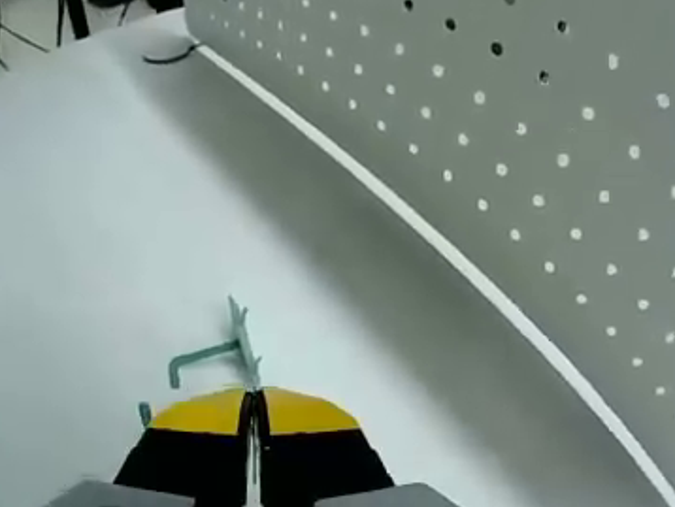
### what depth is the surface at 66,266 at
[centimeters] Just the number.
19.5

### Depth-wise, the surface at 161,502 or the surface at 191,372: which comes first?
surface at 161,502

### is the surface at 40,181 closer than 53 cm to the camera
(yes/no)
Yes

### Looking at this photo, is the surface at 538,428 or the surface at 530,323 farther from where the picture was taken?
surface at 530,323

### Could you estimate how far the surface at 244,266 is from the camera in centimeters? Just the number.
21.8

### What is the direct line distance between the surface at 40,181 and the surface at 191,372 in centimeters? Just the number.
18.6

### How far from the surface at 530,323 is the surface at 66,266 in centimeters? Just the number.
28.0

